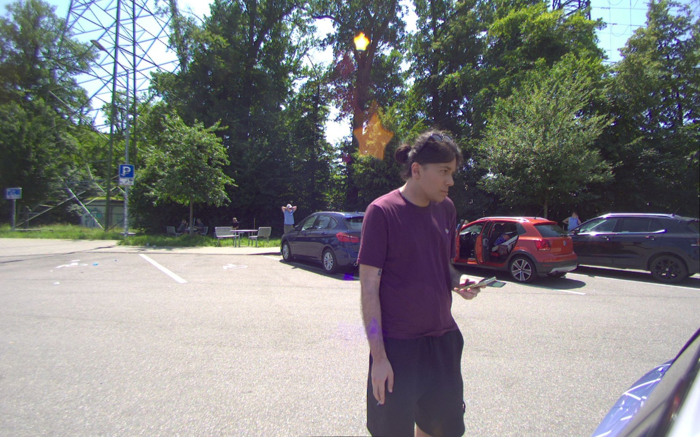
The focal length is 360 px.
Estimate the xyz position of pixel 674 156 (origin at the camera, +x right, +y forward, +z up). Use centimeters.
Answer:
(1790, 1968, 303)

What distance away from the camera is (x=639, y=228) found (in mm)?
9017

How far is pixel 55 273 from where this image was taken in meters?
8.95

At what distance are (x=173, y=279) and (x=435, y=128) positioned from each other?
312 inches

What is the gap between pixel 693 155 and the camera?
1916cm

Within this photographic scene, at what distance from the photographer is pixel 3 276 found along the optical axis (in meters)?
8.46

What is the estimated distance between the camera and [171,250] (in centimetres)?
1434

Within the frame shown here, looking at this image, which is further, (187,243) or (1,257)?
(187,243)

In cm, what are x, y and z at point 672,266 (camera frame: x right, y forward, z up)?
(738, 817, -113)

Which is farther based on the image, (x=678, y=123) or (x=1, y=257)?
(x=678, y=123)

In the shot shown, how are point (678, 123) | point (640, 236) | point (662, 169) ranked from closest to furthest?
point (640, 236) → point (662, 169) → point (678, 123)

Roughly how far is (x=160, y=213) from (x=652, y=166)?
34.9m

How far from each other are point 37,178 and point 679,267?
36914 mm

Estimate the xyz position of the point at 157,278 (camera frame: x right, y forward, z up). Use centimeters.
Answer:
(-433, 834, -142)

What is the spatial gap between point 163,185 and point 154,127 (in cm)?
1156

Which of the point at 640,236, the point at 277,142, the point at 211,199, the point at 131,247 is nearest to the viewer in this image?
the point at 640,236

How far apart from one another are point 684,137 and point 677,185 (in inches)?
102

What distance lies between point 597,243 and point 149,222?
104 ft

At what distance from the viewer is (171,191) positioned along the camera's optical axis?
55.5 ft

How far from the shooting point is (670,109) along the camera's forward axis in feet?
71.7

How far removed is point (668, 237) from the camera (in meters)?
8.43

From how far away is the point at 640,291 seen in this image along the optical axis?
7188 millimetres

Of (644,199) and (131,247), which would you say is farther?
(644,199)
